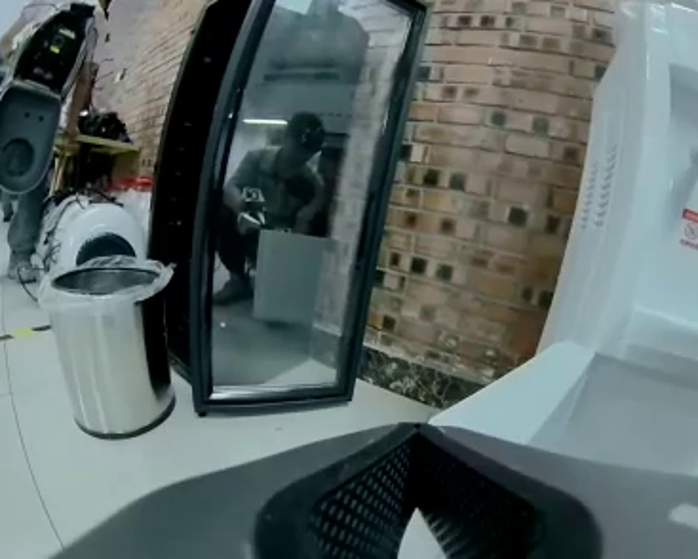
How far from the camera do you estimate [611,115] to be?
0.274 m

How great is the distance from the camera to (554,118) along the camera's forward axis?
1.711ft

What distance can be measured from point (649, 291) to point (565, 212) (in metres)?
0.413

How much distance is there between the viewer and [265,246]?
59.3 centimetres

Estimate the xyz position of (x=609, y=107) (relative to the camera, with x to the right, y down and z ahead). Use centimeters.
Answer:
(37.9, -27.1, 28.1)

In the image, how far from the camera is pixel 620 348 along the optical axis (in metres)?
0.210

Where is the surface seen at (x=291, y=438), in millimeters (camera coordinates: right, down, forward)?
(-137, 351, 599)

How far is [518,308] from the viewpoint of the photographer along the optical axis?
62.4cm

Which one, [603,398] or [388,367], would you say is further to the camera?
[388,367]

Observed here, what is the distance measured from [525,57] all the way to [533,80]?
0.073 m

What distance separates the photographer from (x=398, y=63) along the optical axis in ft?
1.840

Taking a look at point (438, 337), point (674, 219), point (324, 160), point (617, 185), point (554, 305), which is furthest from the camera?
point (438, 337)

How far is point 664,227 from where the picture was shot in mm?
193

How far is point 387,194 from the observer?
614 mm

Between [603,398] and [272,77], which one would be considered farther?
[272,77]

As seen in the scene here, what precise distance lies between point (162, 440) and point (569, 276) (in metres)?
0.845

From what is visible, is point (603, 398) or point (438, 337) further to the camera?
point (438, 337)

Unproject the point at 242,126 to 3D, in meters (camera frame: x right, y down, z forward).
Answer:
(-0.210, -0.286, 0.509)

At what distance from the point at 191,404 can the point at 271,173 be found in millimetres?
568

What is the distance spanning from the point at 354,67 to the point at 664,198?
617 millimetres

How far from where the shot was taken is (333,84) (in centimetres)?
54.6

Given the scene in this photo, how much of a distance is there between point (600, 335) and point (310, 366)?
0.621 meters

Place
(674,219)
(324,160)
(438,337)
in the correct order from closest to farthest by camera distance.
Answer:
1. (674,219)
2. (324,160)
3. (438,337)
